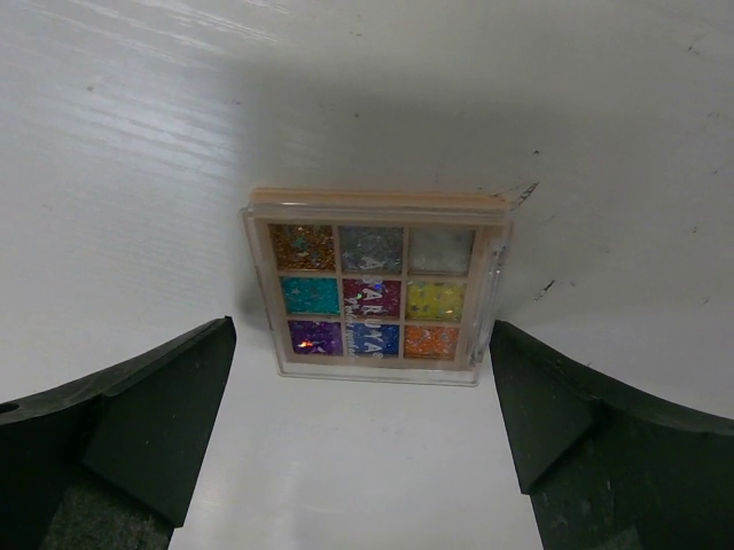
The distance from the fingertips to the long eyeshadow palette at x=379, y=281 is 2cm.
